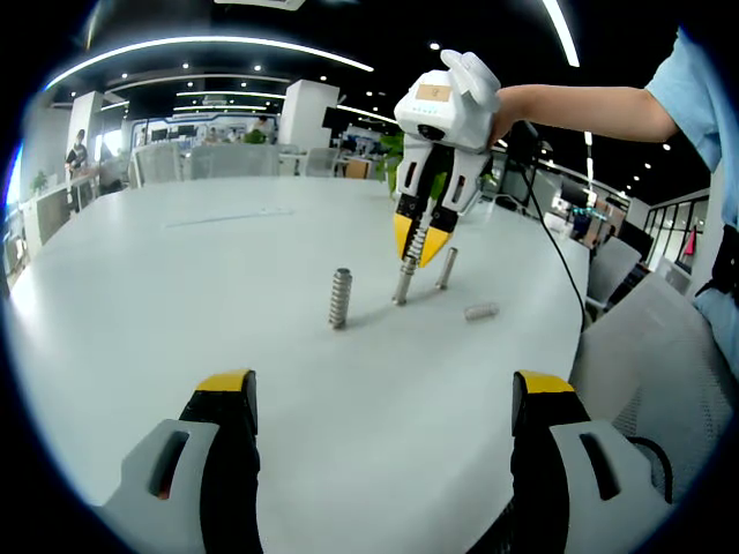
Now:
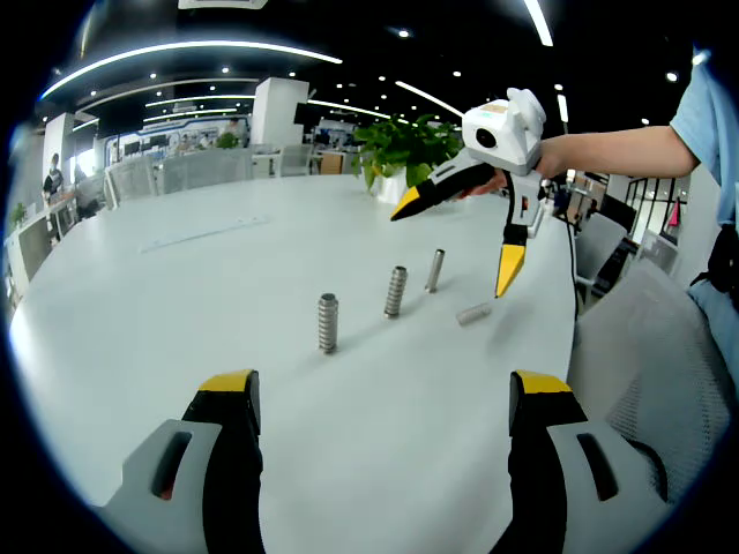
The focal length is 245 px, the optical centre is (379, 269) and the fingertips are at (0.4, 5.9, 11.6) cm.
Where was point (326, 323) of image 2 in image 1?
[338, 297]
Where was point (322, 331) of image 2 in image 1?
[334, 305]
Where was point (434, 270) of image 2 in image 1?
[446, 267]
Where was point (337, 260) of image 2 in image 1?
[354, 252]
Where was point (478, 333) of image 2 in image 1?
[484, 330]
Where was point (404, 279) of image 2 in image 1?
[413, 268]
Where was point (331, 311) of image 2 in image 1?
[345, 284]
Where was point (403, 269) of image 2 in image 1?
[413, 258]
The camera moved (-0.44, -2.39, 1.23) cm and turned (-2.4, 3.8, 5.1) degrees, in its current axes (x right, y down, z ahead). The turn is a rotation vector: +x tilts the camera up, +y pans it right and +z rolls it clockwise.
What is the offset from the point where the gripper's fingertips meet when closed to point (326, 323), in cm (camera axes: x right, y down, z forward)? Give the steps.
Same point in image 1: (338, 297)
Lens distortion: small
With the camera's turn undone = (338, 297) rotated by (2.4, -3.8, -5.1) degrees = (324, 291)
Shift in y = 291 - 323 = -32 px
Pixels from centre = 291 - 269 = 22 px
Depth = (focal length * move down - pixels from centre * move ahead) / shift = (245 * (-2.39) - 22 * 1.23) / (-32) = (-585.55 - 27.06) / (-32) = -612.61 / (-32) = 19.1 cm
Right of the camera: about -4.3 cm
Down from the camera: about 4.4 cm
From the fingertips = (right, down, depth) - fingertips = (-4.3, 4.4, 19.1) - (0.4, 5.9, 11.6) = (-4.7, -1.5, 7.5) cm
Between the fingers? no
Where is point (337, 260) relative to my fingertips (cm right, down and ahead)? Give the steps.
Same point in image 1: (354, 252)
Lens distortion: small
With the camera's turn undone = (354, 252) rotated by (2.4, -3.8, -5.1) degrees = (335, 245)
Shift in y = 245 - 260 = -15 px
Pixels from centre = 245 - 269 = -24 px
Depth = (focal length * move down - pixels from centre * move ahead) / shift = (245 * (-2.39) - (-24) * 1.23) / (-15) = (-585.55 - (-29.52)) / (-15) = -556.03 / (-15) = 37.1 cm
Right of the camera = (x - centre x) * depth / focal length = (337 - 379) * 37.1 / 245 = -6.4 cm
Down from the camera = (y - centre y) * depth / focal length = (260 - 269) * 37.1 / 245 = -1.4 cm
From the fingertips = (right, down, depth) - fingertips = (-6.4, -1.4, 37.1) - (0.4, 5.9, 11.6) = (-6.8, -7.3, 25.5) cm
Between the fingers? no
